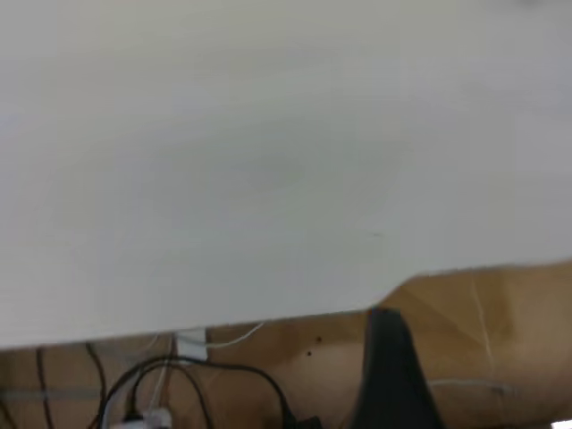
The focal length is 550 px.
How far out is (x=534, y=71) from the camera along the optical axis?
501mm

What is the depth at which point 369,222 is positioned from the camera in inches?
18.34

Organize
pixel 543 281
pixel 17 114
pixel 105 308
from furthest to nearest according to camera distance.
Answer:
pixel 543 281 > pixel 17 114 > pixel 105 308

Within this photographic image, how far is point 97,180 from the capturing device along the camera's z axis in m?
0.474

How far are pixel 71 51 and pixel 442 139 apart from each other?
1.132 ft

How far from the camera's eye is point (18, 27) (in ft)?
1.672

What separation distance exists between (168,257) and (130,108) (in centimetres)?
14.1

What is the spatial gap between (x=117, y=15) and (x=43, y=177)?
167 millimetres

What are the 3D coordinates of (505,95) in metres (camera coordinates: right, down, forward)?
(0.191, -0.113, 0.495)

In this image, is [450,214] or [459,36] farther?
[459,36]

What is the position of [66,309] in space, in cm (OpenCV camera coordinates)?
(-18.2, 7.2, 44.7)

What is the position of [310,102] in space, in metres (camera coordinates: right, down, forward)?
(0.017, -0.107, 0.493)

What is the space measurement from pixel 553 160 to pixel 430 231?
127 millimetres

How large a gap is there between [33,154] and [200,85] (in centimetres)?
15.7

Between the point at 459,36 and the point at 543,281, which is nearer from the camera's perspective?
the point at 459,36

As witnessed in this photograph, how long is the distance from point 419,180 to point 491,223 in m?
0.069

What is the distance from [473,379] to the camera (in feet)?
4.129

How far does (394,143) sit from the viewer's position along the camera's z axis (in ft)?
1.586

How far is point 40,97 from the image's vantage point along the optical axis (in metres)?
0.493

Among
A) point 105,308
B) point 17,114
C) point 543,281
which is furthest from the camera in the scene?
point 543,281

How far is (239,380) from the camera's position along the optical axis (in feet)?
4.239

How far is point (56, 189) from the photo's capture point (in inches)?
18.58

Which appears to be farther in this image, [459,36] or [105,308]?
[459,36]
